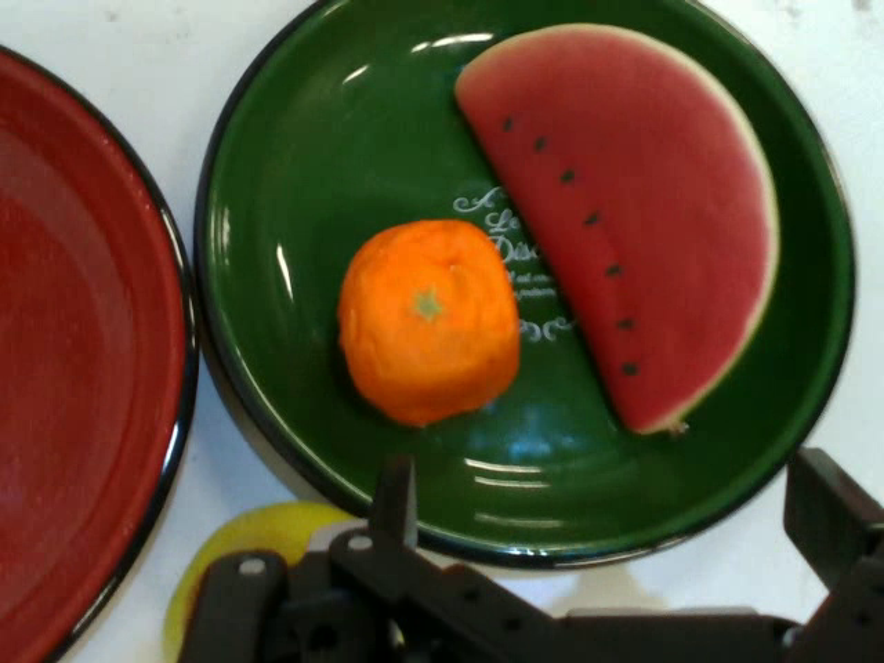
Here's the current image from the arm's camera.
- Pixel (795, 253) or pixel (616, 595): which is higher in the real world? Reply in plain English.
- Of pixel (795, 253) and pixel (616, 595), pixel (795, 253) is higher.
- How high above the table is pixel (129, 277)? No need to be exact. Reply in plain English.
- Pixel (129, 277) is 0.02 meters above the table.
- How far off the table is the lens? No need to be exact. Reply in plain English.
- The lens's height over the table is 0.29 meters.
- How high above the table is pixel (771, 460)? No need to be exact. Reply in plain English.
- Pixel (771, 460) is 0.03 meters above the table.
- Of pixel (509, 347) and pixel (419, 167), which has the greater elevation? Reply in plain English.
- The one that's higher is pixel (509, 347).
